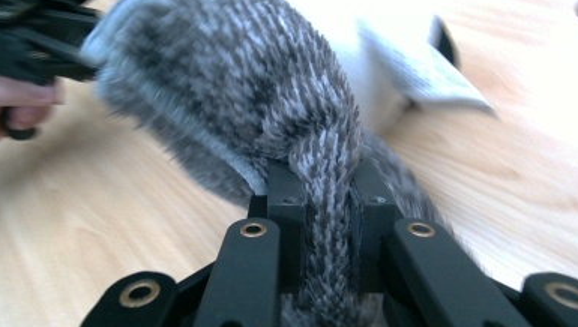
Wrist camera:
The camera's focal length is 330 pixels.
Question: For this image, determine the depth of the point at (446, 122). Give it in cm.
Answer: About 23 cm.

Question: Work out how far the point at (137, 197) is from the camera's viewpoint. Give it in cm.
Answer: About 27 cm.

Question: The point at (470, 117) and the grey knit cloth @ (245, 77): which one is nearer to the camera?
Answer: The grey knit cloth @ (245, 77).

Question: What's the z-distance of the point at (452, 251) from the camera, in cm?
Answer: About 6 cm.

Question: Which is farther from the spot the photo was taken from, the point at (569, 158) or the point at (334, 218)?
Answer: The point at (569, 158).

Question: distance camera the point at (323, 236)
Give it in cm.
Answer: About 8 cm.

